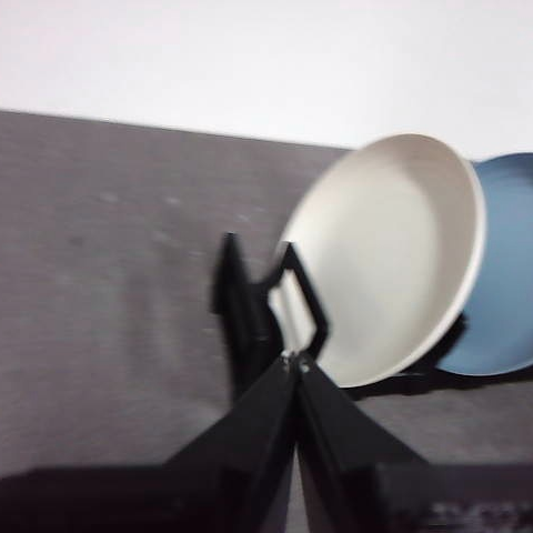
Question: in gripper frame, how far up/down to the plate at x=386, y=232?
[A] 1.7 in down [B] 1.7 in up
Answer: [A]

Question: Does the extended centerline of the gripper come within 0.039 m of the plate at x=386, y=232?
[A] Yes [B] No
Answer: [B]

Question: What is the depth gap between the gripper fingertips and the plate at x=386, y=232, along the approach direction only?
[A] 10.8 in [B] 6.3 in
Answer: [A]

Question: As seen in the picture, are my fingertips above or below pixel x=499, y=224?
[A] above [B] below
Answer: [B]

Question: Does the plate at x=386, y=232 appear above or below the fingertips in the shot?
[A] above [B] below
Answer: [A]

